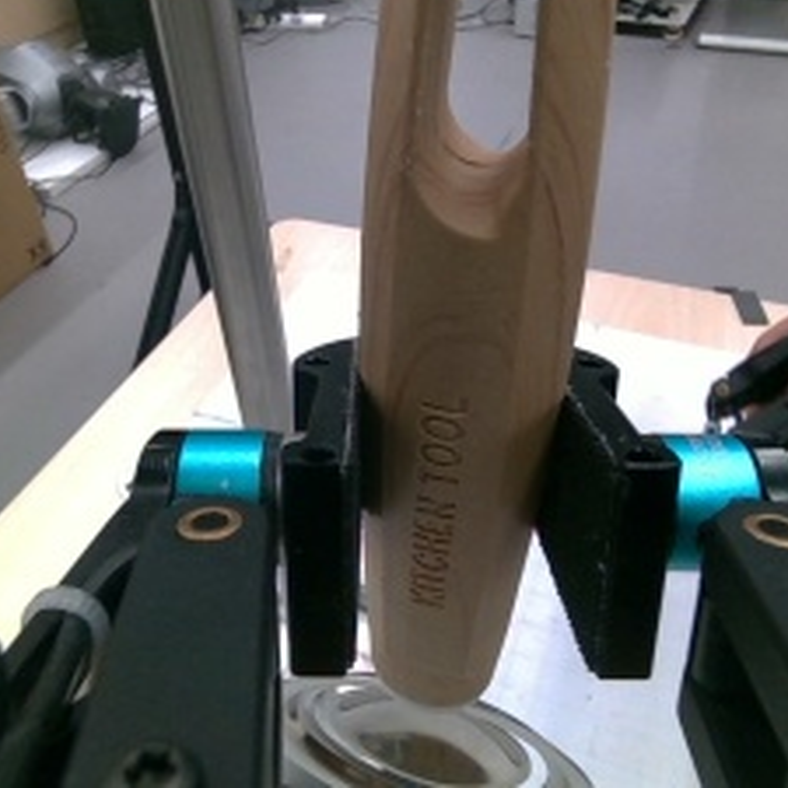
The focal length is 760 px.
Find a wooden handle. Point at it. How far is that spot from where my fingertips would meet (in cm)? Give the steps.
Where the fingertips would meet: at (440, 417), depth ≈ 11.4 cm
Wooden handle: at (474, 239), depth ≈ 7.9 cm
Ahead = object depth - fingertip depth = 7.9 - 11.4 = -3.5 cm
Right of the fingertips ≈ 0.1 cm
Down from the fingertips ≈ -2.1 cm
Distance = sqrt(ahead^2 + right^2 + down^2) = sqrt((-3.5)^2 + 0.1^2 + (-2.1)^2) = 4.1 cm
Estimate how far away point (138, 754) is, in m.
0.047
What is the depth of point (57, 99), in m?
2.224
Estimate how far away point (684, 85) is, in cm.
246.8
